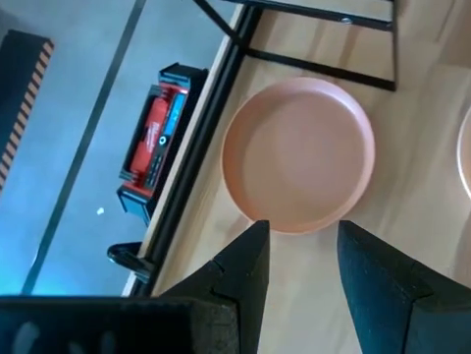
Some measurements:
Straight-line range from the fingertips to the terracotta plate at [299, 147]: 11.4 inches.
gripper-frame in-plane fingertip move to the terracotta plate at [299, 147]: Right 0.6 inches, then down 1.6 inches.
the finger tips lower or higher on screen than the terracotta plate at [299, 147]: Lower.
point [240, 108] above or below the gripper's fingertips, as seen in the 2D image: Above.
